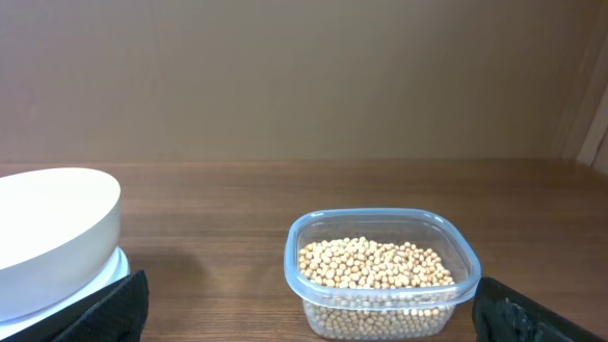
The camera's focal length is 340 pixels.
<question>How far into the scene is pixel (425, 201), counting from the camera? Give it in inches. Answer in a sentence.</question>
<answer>The distance from the camera to pixel (425, 201) is 19.9 in.</answer>
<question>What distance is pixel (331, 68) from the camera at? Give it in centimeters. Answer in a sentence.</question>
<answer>The distance between the lens and pixel (331, 68) is 57.0 cm.</answer>
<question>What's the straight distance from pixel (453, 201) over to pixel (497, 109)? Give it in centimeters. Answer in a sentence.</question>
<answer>Between pixel (453, 201) and pixel (497, 109), the distance is 22.9 cm.</answer>
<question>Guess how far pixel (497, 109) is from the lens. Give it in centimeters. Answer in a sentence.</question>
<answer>Pixel (497, 109) has a depth from the camera of 60.8 cm.</answer>
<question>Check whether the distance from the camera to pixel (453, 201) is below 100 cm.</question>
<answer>yep</answer>
